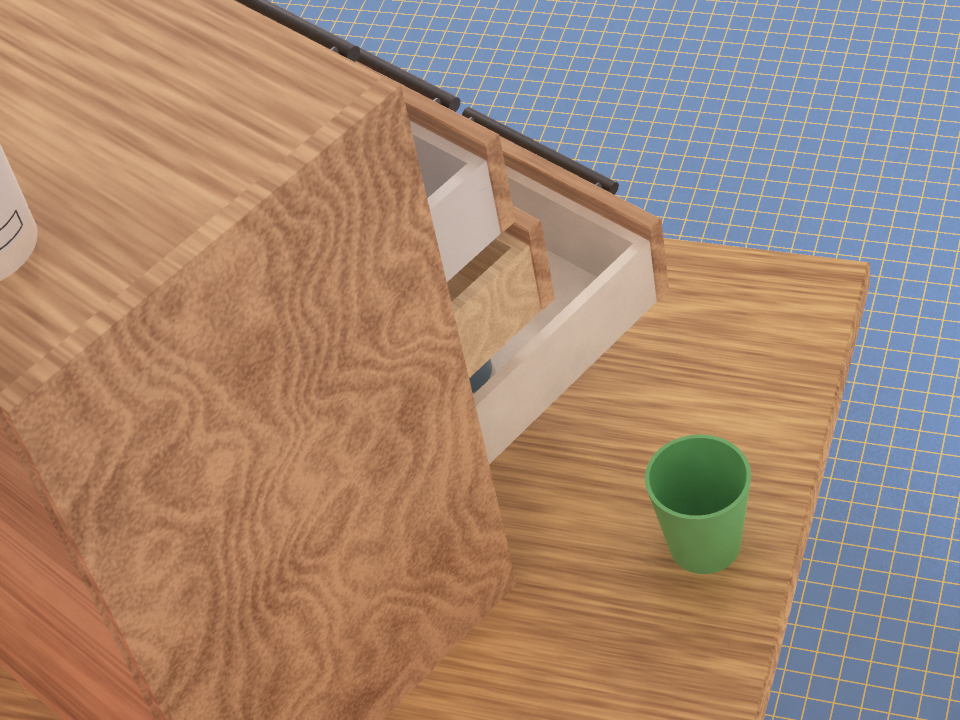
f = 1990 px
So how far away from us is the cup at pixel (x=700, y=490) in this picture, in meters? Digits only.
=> 1.39
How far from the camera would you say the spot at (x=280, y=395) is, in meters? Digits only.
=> 1.09
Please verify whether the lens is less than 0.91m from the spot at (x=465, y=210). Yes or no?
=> no
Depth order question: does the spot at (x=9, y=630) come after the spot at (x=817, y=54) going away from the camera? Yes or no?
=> no
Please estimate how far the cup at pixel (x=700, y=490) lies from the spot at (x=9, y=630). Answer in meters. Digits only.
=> 0.48
